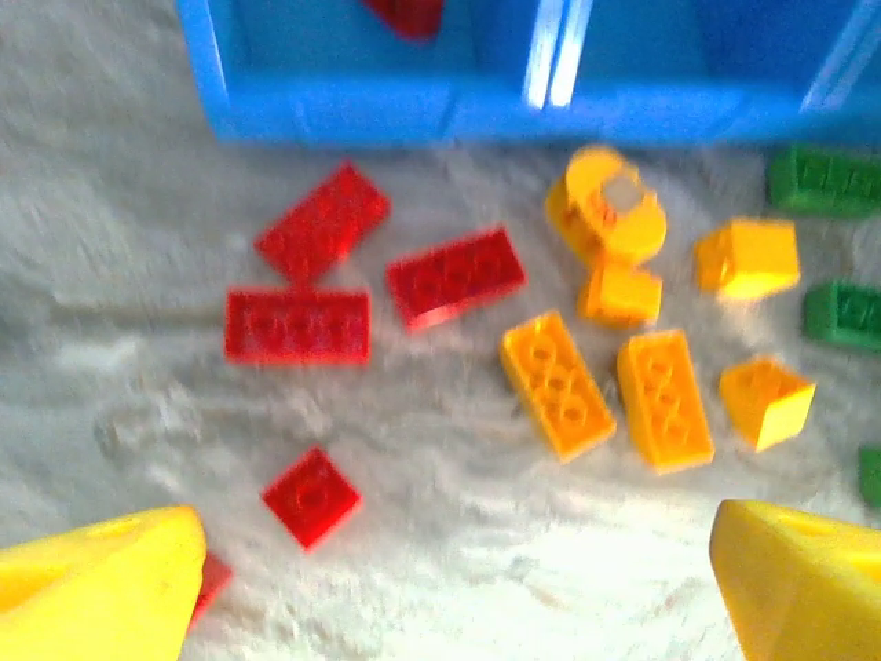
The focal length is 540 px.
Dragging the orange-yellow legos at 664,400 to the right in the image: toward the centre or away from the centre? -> away from the centre
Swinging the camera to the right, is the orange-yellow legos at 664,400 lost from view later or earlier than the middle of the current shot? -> later
